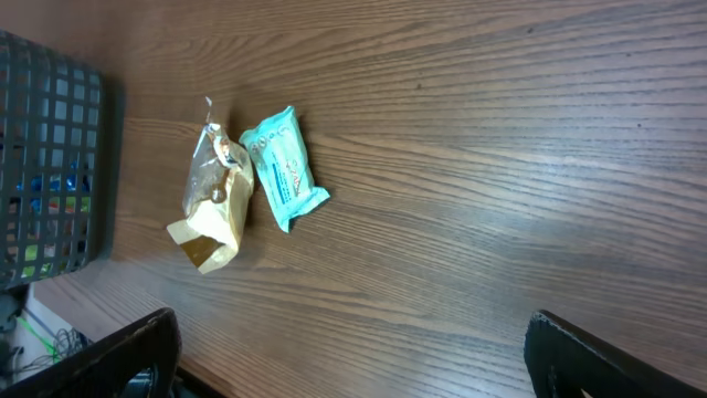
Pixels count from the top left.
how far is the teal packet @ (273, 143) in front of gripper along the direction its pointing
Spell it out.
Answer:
thirty-two centimetres
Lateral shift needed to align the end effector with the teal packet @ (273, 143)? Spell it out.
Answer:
nine centimetres to the left
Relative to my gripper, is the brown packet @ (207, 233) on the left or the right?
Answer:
left
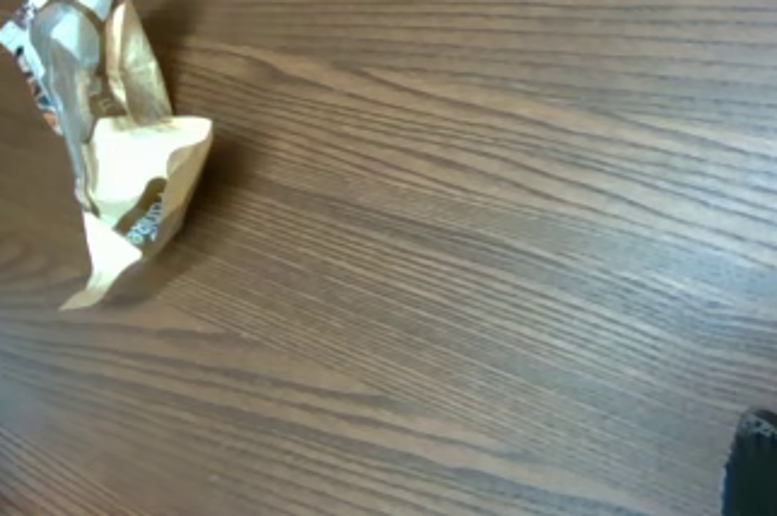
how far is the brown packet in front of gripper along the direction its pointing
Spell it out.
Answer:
thirty-three centimetres
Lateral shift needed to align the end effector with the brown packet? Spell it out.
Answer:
fourteen centimetres to the left
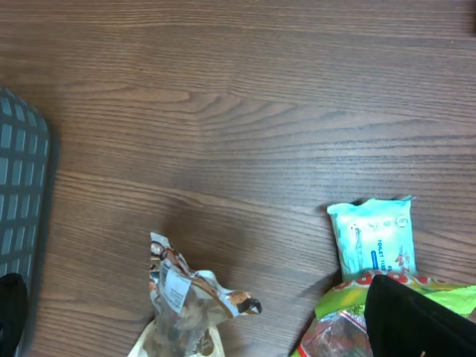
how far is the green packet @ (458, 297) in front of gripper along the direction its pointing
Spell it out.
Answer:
twelve centimetres
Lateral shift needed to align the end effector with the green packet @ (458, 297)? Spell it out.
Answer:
twenty-two centimetres to the right
